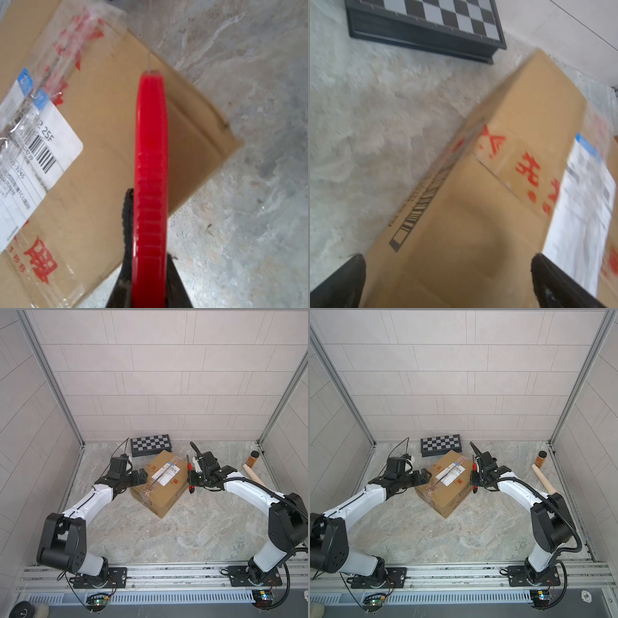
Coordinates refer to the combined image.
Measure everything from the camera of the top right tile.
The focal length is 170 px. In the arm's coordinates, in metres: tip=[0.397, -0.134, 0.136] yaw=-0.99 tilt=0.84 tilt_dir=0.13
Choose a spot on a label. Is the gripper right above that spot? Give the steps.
Label: at (583, 199)
Where the gripper would land: (398, 238)
Error right in the image ≈ 0.137 m
Error up in the image ≈ 0.037 m
Image right, in the arm's axes = (cos(yaw), sin(yaw)) = (cos(-0.99), sin(-0.99)) = (0.549, -0.836)
Image up, in the arm's axes = (-sin(yaw), cos(yaw)) = (0.836, 0.549)
Move = error right × image right + error up × image up = 0.137 × (0.549, -0.836) + 0.037 × (0.836, 0.549) = (0.106, -0.094) m
Target = tip + move = (0.397, -0.134) + (0.106, -0.094) = (0.503, -0.228) m
Length of the move = √(0.106² + (-0.094)²) = 0.142 m
Lined up (within 0.02 m)? 0.142 ≥ 0.02, so no
